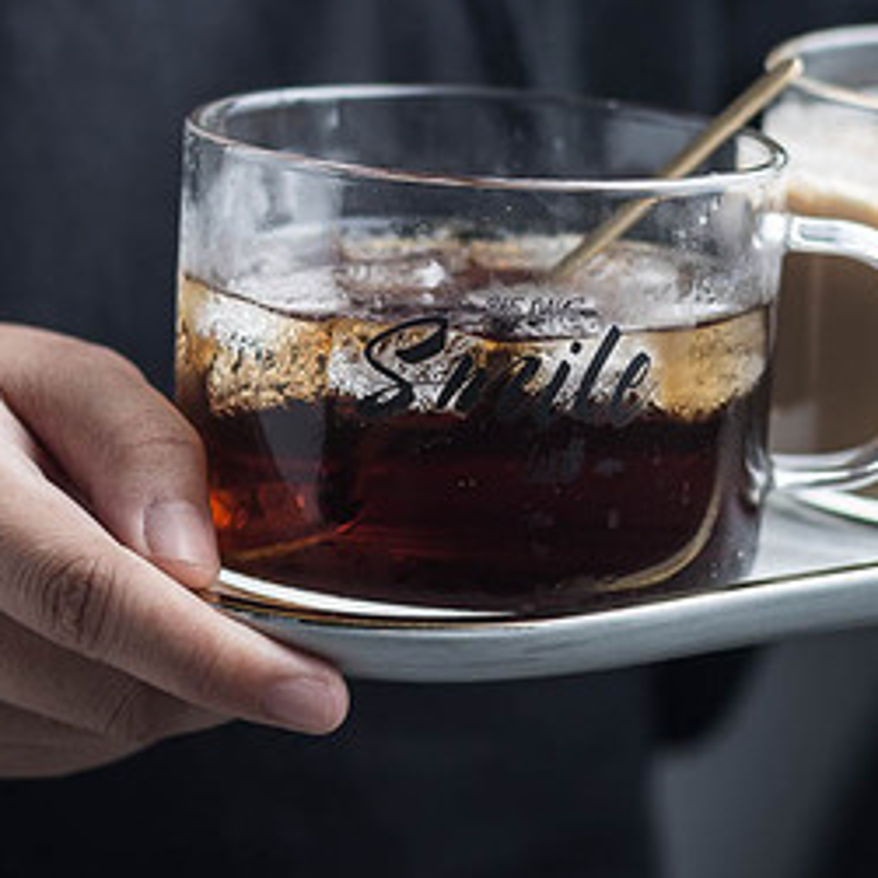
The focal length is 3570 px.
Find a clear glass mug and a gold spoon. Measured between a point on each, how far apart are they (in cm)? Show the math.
Clear glass mug: at (498, 348), depth: about 57.5 cm
Gold spoon: at (683, 162), depth: about 62.9 cm
Gap in the image plane: about 4.3 cm
Depth gap = 62.9 - 57.5 = 5.4 cm
Distance = sqrt(gap in the image plane^2 + depth gap^2) = sqrt(4.3^2 + 5.4^2) = 6.9 cm
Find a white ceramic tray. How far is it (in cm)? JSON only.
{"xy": [816, 585], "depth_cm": 61.8}
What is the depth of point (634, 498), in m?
0.590
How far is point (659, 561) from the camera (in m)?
0.599
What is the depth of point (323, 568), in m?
0.588
